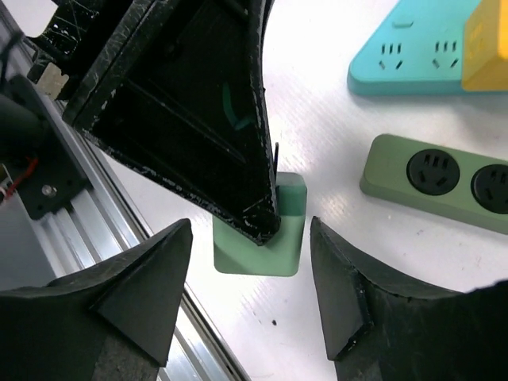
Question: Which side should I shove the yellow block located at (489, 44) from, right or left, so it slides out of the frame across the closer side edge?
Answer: Left.

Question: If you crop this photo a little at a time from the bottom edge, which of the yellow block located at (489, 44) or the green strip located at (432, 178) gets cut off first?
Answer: The green strip.

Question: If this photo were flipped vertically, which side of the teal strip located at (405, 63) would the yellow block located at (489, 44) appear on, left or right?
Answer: Right.

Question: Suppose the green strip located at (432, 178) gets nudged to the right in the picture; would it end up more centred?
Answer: No.

